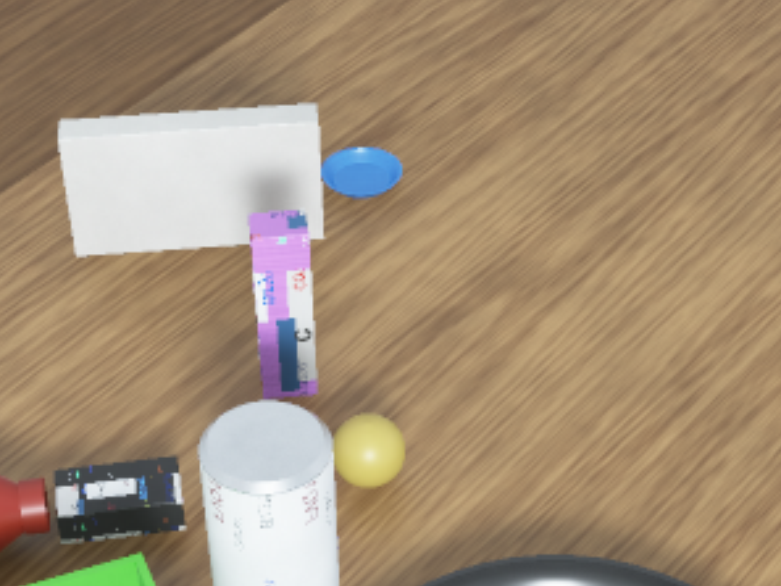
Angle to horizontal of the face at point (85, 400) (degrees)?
0
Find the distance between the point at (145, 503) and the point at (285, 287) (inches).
6
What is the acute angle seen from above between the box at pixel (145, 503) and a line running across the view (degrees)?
9
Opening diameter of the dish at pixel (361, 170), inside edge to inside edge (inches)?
2
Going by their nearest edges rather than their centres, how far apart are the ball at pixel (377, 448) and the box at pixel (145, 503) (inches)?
3
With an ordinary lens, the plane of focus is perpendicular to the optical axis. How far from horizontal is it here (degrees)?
51
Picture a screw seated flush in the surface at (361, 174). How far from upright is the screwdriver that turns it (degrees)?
2
